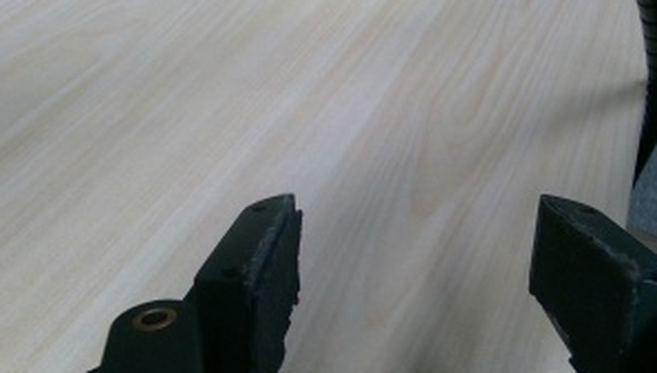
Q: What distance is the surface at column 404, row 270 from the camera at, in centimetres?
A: 15.5 cm.
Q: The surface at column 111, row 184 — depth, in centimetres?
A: 18.3 cm.
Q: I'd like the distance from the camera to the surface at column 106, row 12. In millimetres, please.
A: 249 mm.
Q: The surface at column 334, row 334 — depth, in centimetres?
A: 14.3 cm.
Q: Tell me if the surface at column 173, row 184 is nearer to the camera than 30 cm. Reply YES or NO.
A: YES.
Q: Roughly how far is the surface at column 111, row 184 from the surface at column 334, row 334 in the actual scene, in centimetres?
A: 10.0 cm.
